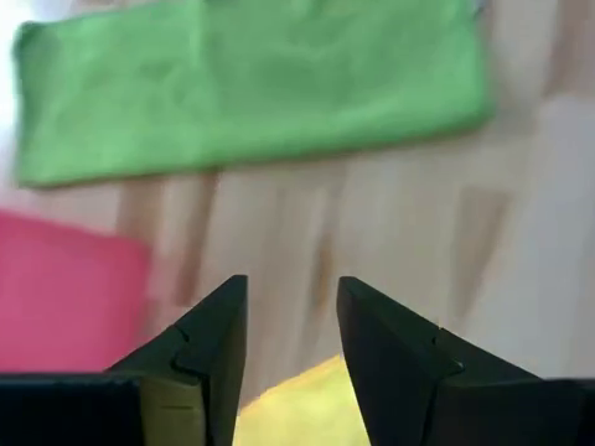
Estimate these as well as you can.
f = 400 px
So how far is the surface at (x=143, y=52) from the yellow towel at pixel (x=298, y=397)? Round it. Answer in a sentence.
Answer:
The yellow towel at pixel (x=298, y=397) lies at a distance from the surface at (x=143, y=52) of about 0.32m.
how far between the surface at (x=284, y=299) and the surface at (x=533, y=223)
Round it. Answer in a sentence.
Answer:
Going straight from the surface at (x=284, y=299) to the surface at (x=533, y=223) covers 0.19m.
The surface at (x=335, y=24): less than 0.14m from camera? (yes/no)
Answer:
no
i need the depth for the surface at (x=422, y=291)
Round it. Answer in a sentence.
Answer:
The distance from the camera to the surface at (x=422, y=291) is 0.31m.
